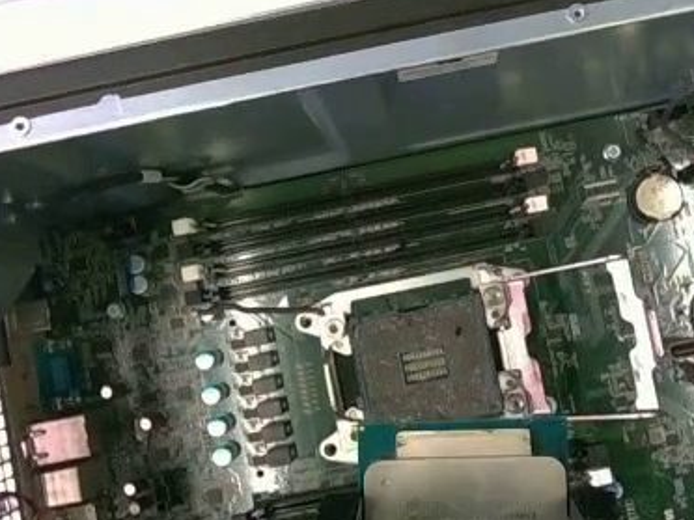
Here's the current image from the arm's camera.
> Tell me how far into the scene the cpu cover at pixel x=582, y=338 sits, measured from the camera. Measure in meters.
0.312 m
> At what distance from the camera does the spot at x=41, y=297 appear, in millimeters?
322 mm
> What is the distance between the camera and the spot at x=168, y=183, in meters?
0.308 m
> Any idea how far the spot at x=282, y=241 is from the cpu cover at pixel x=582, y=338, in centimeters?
13.7 cm
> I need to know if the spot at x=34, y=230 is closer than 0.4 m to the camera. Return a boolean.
true
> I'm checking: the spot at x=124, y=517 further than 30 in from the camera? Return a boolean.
false
